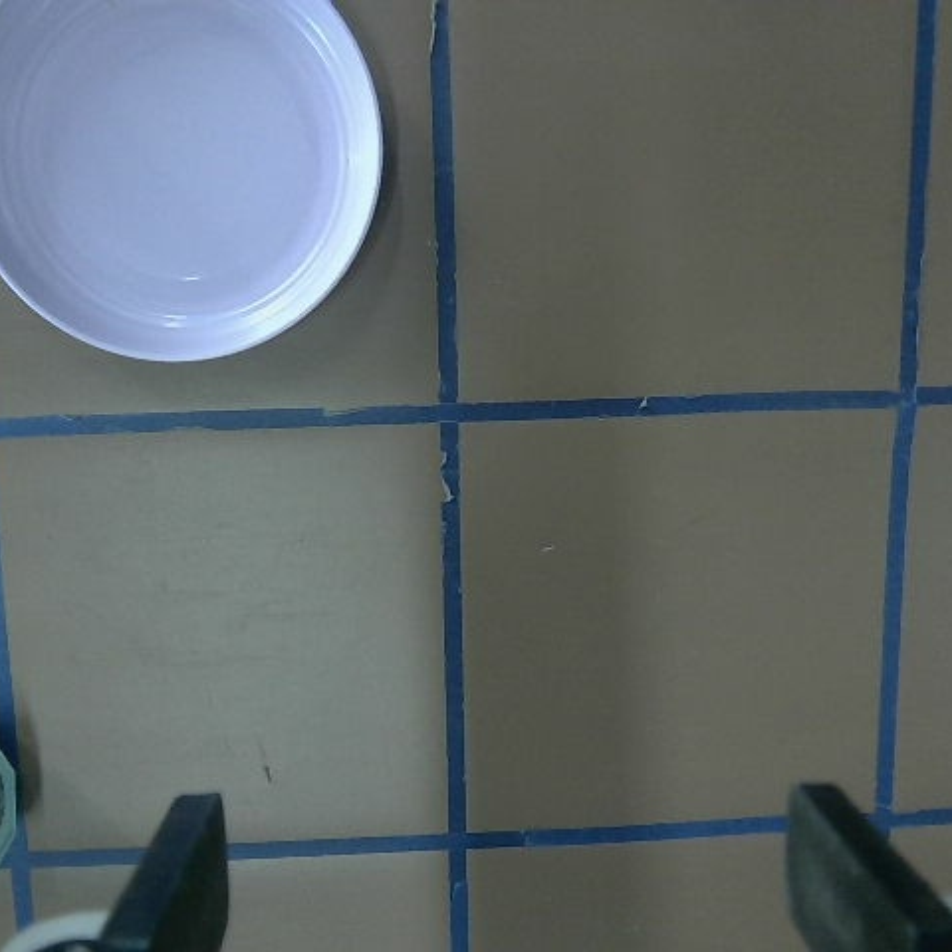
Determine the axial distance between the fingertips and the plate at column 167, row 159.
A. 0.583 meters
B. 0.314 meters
B
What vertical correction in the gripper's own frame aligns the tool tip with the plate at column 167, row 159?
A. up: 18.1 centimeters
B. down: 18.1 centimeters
A
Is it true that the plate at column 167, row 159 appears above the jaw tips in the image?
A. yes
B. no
A
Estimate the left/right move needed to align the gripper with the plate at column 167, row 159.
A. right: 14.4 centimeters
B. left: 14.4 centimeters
B
